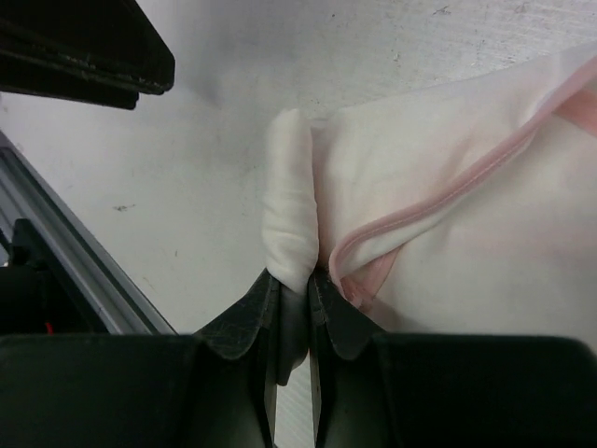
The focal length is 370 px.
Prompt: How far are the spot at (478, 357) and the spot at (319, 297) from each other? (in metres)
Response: Approx. 0.076 metres.

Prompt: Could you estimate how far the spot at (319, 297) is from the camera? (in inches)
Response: Approx. 4.2 inches.

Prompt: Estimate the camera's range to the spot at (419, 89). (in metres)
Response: Approx. 0.128 metres.

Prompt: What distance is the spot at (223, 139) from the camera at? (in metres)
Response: Approx. 0.192 metres.

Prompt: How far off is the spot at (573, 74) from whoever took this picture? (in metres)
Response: Approx. 0.099 metres.

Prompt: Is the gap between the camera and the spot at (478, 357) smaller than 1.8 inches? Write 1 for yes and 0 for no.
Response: 1

